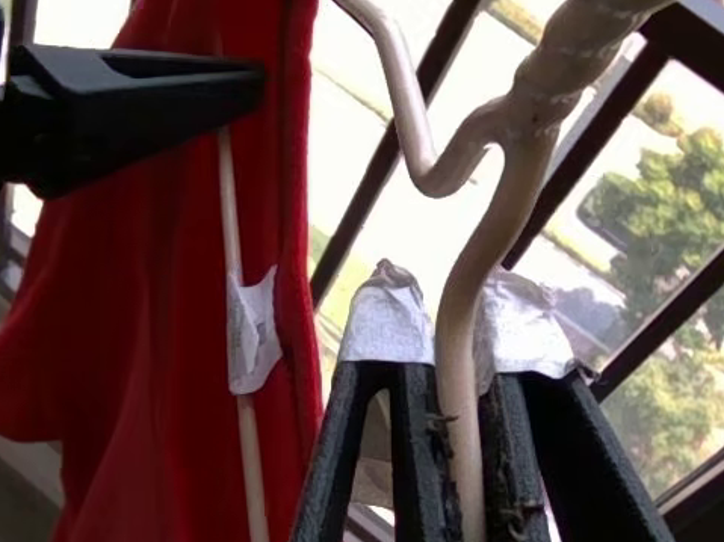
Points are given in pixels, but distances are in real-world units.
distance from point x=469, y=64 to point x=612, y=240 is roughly 143 mm
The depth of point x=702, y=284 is 612 mm.
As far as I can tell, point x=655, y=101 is 573 mm from the camera.
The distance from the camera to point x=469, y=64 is 622 mm.
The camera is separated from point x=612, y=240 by 635 mm.
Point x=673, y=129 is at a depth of 575 mm.
